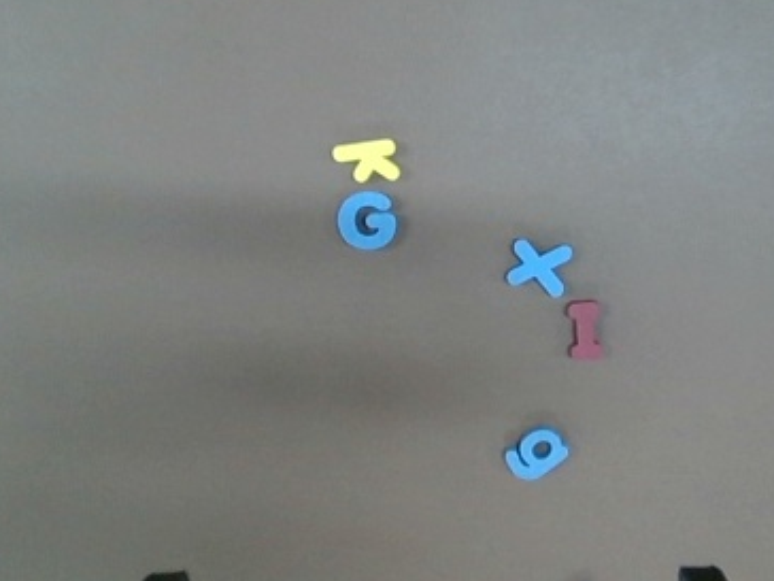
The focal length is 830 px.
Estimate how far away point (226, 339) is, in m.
0.473
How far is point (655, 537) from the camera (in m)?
0.489
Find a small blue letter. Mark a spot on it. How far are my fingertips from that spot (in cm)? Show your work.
Where the fingertips would meet: pixel (437, 579), depth ≈ 16.4 cm
Small blue letter: pixel (366, 222), depth ≈ 45.7 cm
Forward = object depth - fingertip depth = 45.7 - 16.4 = 29.3 cm
Right of the fingertips ≈ -5.8 cm
Down from the fingertips ≈ -9.2 cm
Straight-line distance = √(forward² + right² + down²) = √(29.3² + (-5.8)² + (-9.2)²) = 31.3 cm
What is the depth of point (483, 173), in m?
0.453
